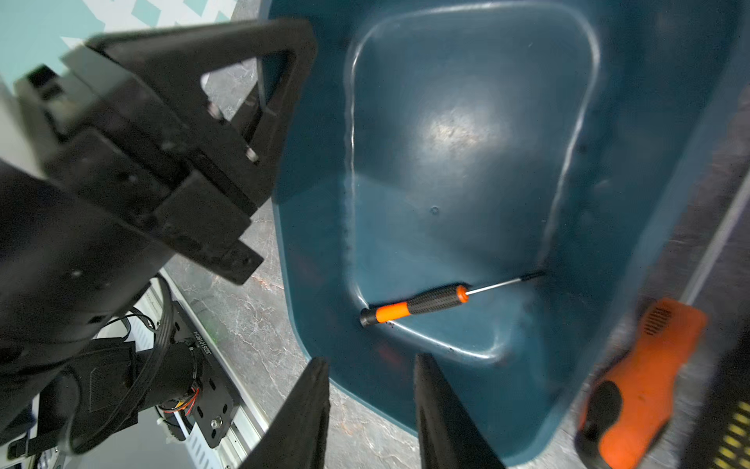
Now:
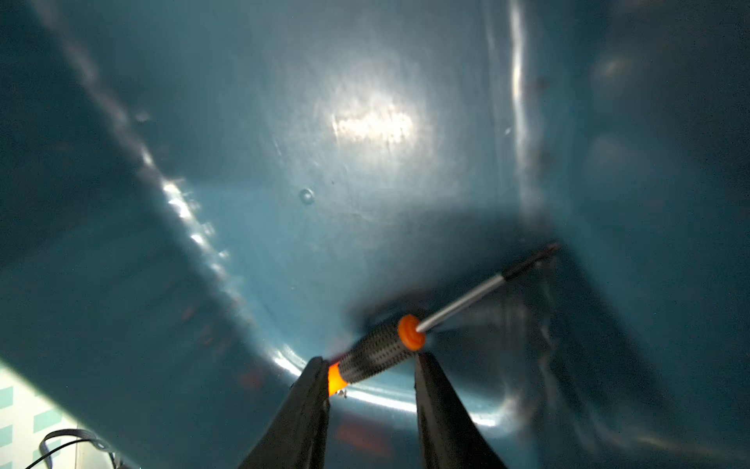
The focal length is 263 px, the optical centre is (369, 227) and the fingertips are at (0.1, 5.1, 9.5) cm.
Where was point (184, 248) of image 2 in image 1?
[340, 208]
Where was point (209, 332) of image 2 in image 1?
[333, 260]
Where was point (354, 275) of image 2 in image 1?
[435, 260]
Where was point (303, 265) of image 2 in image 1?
[409, 242]
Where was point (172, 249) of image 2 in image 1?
[337, 207]
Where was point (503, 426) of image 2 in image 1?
[486, 360]
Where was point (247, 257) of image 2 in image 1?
[373, 226]
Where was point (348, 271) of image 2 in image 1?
[432, 257]
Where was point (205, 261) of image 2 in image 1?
[346, 219]
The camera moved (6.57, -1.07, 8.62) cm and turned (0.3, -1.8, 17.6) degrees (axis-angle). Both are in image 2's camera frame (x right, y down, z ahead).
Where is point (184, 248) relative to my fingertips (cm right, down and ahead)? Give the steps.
Same point in image 1: (340, 208)
Lens distortion: small
Corrected for the turn = (340, 208) rotated by (-0.3, 1.8, -17.6) degrees = (344, 218)
Disparity in x = 344 - 184 = 160 px
Pixels from centre = 344 - 369 = -25 px
Depth = (focal length * move right - pixels from centre * move ahead) / disparity = (263 * 6.57 - (-25) * 8.62) / 160 = (1727.91 - (-215.5)) / 160 = 1943.41 / 160 = 12.1 cm
Right of the camera = (x - centre x) * depth / focal length = (184 - 369) * 12.1 / 263 = -8.5 cm
Down from the camera = (y - centre y) * depth / focal length = (248 - 227) * 12.1 / 263 = 1.0 cm
Offset = (right, down, depth) - fingertips = (-8.5, 1.0, 12.1) - (0.1, 5.1, 9.5) = (-8.6, -4.1, 2.6) cm
Would closing now pinch that exact spot? no
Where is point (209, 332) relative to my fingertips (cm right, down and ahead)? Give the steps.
Same point in image 1: (333, 260)
Lens distortion: small
Corrected for the turn = (333, 260) rotated by (-0.3, 1.8, -17.6) degrees = (353, 269)
Disparity in x = 353 - 209 = 144 px
Pixels from centre = 353 - 369 = -16 px
Depth = (focal length * move right - pixels from centre * move ahead) / disparity = (263 * 6.57 - (-16) * 8.62) / 144 = (1727.91 - (-137.92)) / 144 = 1865.83 / 144 = 13.0 cm
Right of the camera: about -7.9 cm
Down from the camera: about 4.9 cm
Offset = (right, down, depth) - fingertips = (-7.9, 4.9, 13.0) - (0.1, 5.1, 9.5) = (-8.0, -0.2, 3.5) cm
Would closing now pinch that exact spot? no
